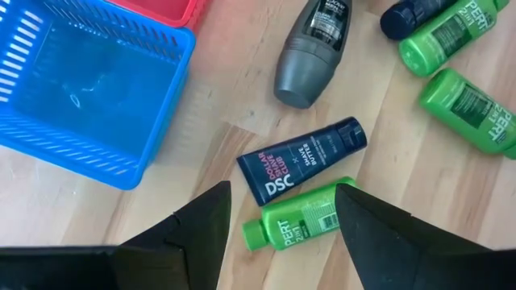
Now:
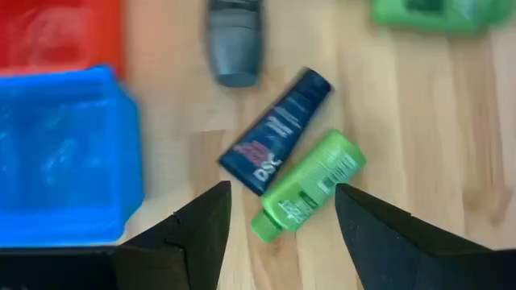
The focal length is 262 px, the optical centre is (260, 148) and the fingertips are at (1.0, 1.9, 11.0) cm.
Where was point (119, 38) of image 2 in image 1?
[203, 10]
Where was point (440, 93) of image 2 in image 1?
[444, 188]
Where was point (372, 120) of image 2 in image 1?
[382, 186]
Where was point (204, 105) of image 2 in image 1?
[247, 104]
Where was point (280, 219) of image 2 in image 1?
[271, 234]
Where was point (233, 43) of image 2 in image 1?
[305, 67]
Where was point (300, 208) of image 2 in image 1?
[294, 233]
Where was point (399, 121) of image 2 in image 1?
[402, 196]
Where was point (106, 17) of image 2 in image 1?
out of view
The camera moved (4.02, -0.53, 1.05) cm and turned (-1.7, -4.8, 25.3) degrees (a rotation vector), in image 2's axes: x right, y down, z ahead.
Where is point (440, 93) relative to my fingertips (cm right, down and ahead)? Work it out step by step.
Match in image 1: (444, 188)
Lens distortion: small
With the camera's turn undone = (444, 188) rotated by (1.7, 4.8, -25.3) degrees = (476, 90)
Shift in x = 476 - 440 = 36 px
Pixels from centre = 476 - 260 = 216 px
Depth = (focal length · move right - pixels from centre · move ahead) / shift = (262 · 4.02 - 216 · 1.05) / 36 = (1053.24 - 226.8) / 36 = 826.44 / 36 = 23.0 cm
Right of the camera ≈ 16.1 cm
Down from the camera ≈ -4.8 cm
Offset = (right, down, depth) - fingertips = (16.1, -4.8, 23.0) - (1.0, 1.9, 11.0) = (15.1, -6.7, 12.0) cm
Is that point where the fingertips would close? no
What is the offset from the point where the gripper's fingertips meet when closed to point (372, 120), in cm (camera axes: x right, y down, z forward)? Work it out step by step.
Match in image 1: (382, 186)
Lens distortion: small
With the camera's turn undone = (382, 186) rotated by (1.7, 4.8, -25.3) degrees = (412, 117)
Shift in x = 412 - 372 = 40 px
Pixels from centre = 412 - 260 = 152 px
Depth = (focal length · move right - pixels from centre · move ahead) / shift = (262 · 4.02 - 152 · 1.05) / 40 = (1053.24 - 159.6) / 40 = 893.64 / 40 = 22.3 cm
Right of the camera = (x - centre x) · depth / focal length = (372 - 260) · 22.3 / 262 = 9.5 cm
Down from the camera = (y - centre y) · depth / focal length = (120 - 148) · 22.3 / 262 = -2.4 cm
Offset = (right, down, depth) - fingertips = (9.5, -2.4, 22.3) - (1.0, 1.9, 11.0) = (8.5, -4.3, 11.3) cm
Is that point where the fingertips would close? no
